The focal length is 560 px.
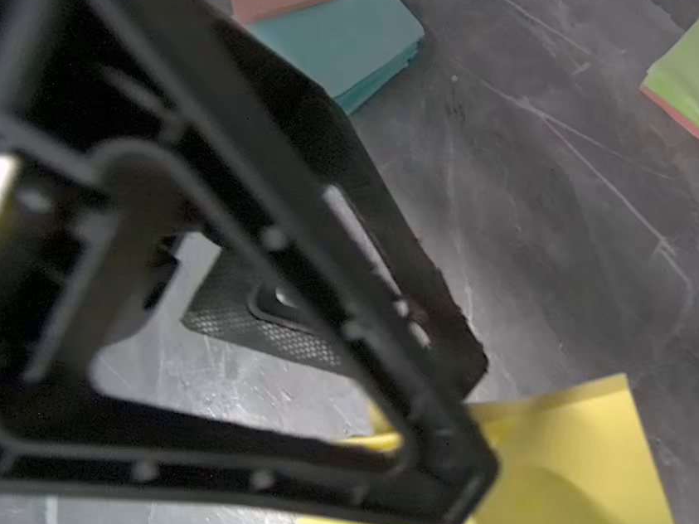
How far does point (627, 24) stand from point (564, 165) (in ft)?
0.23

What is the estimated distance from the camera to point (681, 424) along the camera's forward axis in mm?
218

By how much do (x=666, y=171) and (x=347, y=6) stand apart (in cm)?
17.1

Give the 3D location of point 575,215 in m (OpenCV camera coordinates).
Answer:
(0.106, -0.020, 0.250)

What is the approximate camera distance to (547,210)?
0.25 metres

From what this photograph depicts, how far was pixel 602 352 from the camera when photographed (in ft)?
0.77

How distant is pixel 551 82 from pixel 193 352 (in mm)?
210

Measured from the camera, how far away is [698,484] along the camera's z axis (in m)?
0.21

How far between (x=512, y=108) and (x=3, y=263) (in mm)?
238

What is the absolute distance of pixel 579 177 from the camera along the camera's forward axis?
9.99 inches

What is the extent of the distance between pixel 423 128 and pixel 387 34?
45 millimetres

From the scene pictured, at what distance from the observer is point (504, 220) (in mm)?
258

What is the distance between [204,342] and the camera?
0.28 m

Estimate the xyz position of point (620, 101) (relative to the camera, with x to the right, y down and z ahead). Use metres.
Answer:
(0.129, -0.071, 0.256)

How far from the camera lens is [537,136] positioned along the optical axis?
0.26 m

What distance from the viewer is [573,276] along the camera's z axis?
0.24 meters

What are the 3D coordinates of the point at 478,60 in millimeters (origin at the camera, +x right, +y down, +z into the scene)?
(65, -90, 279)
